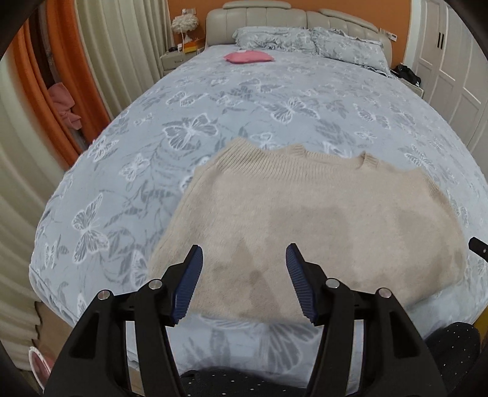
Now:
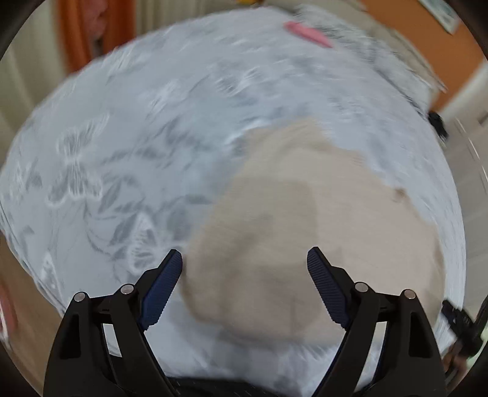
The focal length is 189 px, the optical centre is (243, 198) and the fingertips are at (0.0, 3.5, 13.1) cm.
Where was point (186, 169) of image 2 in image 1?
[158, 212]
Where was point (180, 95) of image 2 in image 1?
[146, 162]
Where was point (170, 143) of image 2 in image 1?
[144, 199]
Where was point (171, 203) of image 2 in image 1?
[151, 238]
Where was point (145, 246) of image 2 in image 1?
[140, 270]
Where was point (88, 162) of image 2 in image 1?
[96, 228]
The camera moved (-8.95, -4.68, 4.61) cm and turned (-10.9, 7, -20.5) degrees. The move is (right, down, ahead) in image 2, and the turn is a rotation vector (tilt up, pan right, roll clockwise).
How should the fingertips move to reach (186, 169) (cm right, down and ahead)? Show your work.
Match in image 1: (158, 212)
Lens distortion: too large to triangulate
Depth by eye: about 19.7 cm
Right of the camera: about -6.2 cm
Down from the camera: about -3.2 cm
Offset = (right, down, depth) - fingertips = (-6.2, -3.2, 19.7) - (0.0, 3.5, 13.1) = (-6.2, -6.7, 6.6) cm
Is that point where the fingertips would close? no
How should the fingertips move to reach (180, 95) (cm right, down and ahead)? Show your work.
Match in image 1: (146, 162)
Lens distortion: too large to triangulate
Depth by eye: about 23.9 cm
Right of the camera: about -9.4 cm
Down from the camera: about -15.3 cm
Offset = (right, down, depth) - fingertips = (-9.4, -15.3, 23.9) - (0.0, 3.5, 13.1) = (-9.4, -18.8, 10.8) cm
Is that point where the fingertips would close? no
